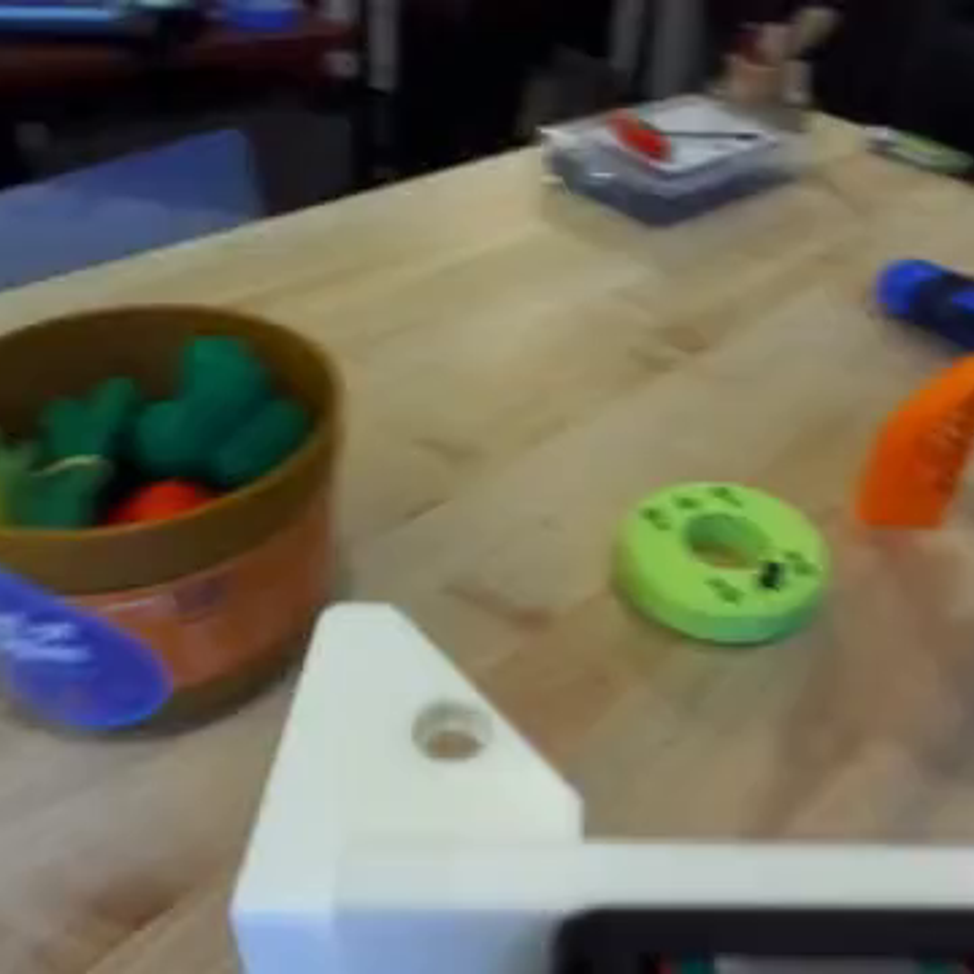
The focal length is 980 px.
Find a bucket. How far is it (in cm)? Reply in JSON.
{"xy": [136, 620], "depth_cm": 29.7}
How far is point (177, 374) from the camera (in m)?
0.384
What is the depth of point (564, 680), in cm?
37.7
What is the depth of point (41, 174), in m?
1.403
